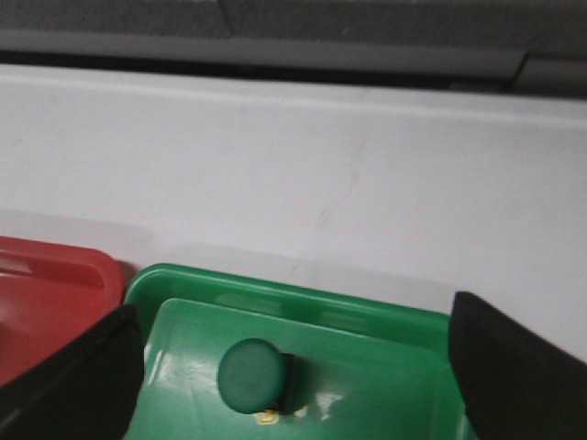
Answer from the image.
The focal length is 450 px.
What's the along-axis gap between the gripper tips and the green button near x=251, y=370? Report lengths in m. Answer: 0.101 m.
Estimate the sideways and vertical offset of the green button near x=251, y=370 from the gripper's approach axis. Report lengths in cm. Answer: Left: 2.5 cm, down: 9.7 cm.
